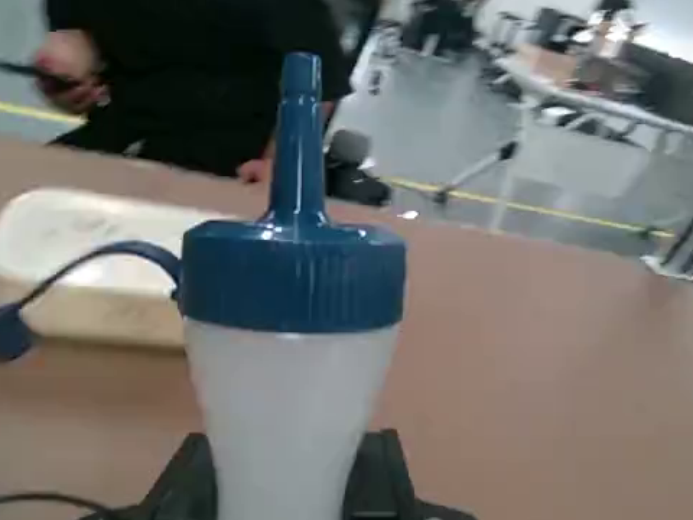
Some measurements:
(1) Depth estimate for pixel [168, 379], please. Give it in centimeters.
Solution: 39.9 centimeters
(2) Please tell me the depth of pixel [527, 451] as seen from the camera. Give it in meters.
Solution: 0.446 meters
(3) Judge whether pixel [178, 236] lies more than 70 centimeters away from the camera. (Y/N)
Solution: N
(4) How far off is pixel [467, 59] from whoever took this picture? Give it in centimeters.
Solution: 628.7 centimeters
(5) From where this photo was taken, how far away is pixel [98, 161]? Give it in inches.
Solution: 25.5 inches
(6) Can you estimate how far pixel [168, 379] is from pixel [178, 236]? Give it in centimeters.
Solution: 11.6 centimeters
